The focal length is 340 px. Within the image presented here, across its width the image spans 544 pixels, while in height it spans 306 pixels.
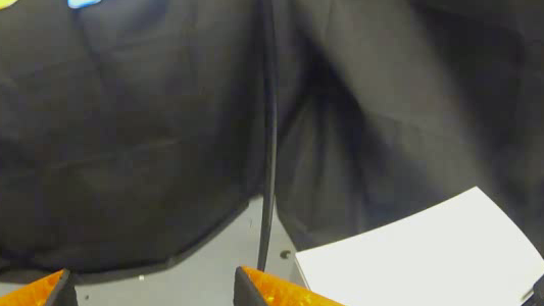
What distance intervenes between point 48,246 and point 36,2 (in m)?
1.023

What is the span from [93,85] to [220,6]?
0.527 m

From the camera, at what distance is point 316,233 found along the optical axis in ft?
4.455

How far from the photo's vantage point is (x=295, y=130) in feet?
4.549

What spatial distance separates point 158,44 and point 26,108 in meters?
0.498

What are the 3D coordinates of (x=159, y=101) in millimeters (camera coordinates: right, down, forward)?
(-364, -193, 1011)

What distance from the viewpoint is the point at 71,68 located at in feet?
2.726

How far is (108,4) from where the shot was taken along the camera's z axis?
0.816m

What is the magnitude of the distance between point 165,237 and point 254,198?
47.2 cm

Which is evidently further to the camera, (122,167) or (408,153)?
(122,167)

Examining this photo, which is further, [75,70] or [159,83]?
[159,83]

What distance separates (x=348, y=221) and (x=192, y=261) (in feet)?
2.033

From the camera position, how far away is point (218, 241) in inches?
51.02

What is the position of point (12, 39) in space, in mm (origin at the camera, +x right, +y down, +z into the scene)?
(-763, -402, 704)

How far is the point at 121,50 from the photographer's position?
88.9 cm

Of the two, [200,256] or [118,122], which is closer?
[118,122]

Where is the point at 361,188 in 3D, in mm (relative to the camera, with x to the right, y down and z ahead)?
(329, 142, 1144)

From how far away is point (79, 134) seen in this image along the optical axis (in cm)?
91.0

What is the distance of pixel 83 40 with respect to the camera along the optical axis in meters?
0.819

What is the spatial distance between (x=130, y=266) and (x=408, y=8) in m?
1.388

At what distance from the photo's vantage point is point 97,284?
1027 mm
